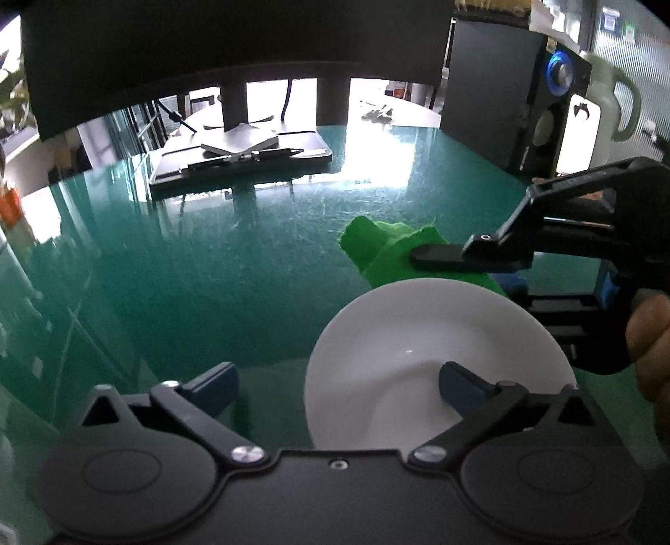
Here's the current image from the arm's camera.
The Euclidean distance from the black speaker at (535, 112) to the white bowl at (418, 348) measures 40 cm.
The Euclidean distance from the bright green cloth at (377, 247) to the dark monitor at (235, 37) measures 29 cm.
The Euclidean distance from pixel (117, 374) to pixel (401, 341) measures 16 cm.
The Euclidean distance from pixel (288, 375) to pixel (269, 264) measures 9 cm.
The Euclidean distance from pixel (288, 246) to pixel (213, 398) measures 15 cm.
The picture puts the bright green cloth at (377, 247) at a depth of 16 cm.
The z-distance from the camera to the dark monitor at (235, 37) is 23 cm.
